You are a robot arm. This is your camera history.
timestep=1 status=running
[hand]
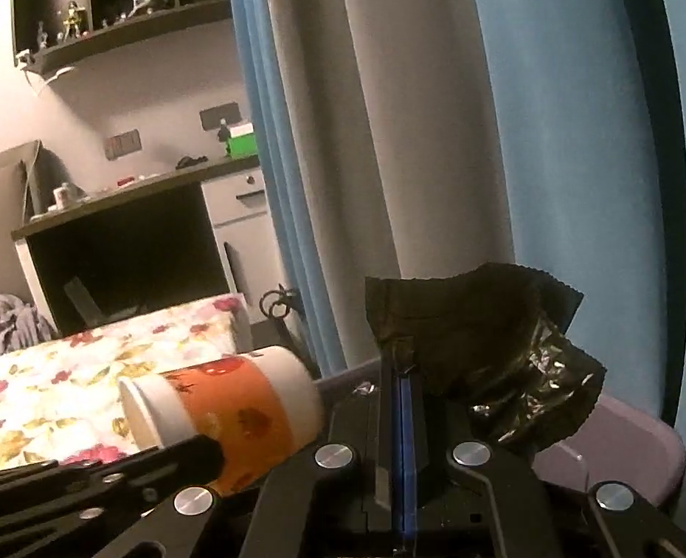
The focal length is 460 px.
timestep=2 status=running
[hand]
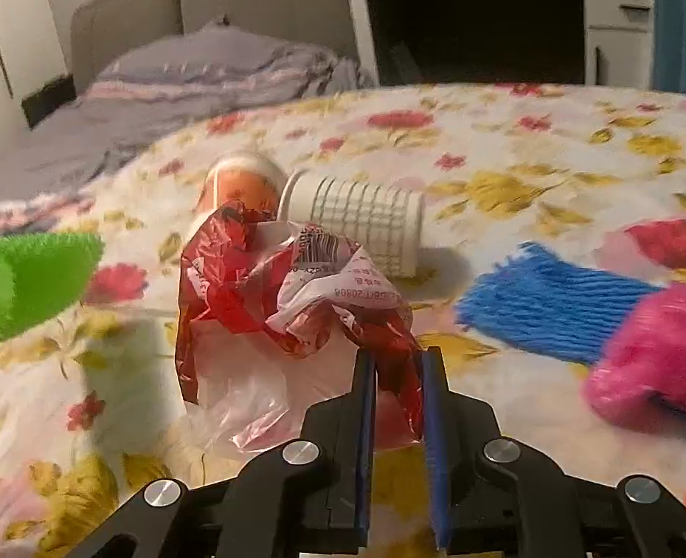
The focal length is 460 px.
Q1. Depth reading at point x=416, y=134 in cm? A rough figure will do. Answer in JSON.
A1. {"answer_cm": 46}

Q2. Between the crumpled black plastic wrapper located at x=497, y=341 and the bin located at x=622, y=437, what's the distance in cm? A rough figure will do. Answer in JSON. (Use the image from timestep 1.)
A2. {"answer_cm": 20}

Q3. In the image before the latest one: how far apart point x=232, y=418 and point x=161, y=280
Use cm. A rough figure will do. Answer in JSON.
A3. {"answer_cm": 158}

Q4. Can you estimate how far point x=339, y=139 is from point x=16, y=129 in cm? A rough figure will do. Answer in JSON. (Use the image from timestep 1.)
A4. {"answer_cm": 197}

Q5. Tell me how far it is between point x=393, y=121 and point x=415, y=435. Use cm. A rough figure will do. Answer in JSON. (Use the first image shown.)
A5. {"answer_cm": 31}

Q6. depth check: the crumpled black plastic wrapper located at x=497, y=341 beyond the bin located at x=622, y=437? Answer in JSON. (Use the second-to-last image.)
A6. {"answer": false}

